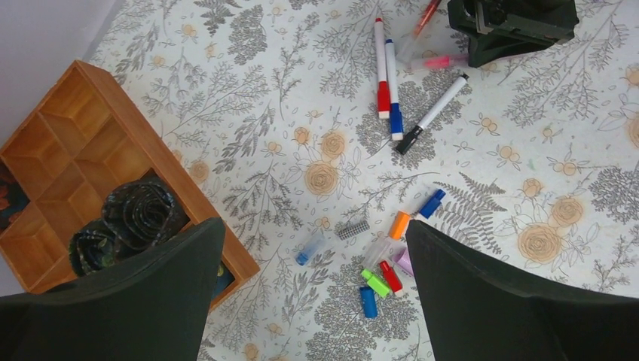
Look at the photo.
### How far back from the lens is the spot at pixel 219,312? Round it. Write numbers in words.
forty-one centimetres

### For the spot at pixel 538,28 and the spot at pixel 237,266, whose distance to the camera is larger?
the spot at pixel 237,266

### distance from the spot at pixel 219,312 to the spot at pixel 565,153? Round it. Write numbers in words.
forty-three centimetres

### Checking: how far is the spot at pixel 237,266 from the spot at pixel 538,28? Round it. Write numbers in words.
thirty-four centimetres

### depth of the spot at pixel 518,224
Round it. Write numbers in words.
thirty-three centimetres

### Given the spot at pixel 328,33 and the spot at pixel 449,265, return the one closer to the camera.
the spot at pixel 449,265

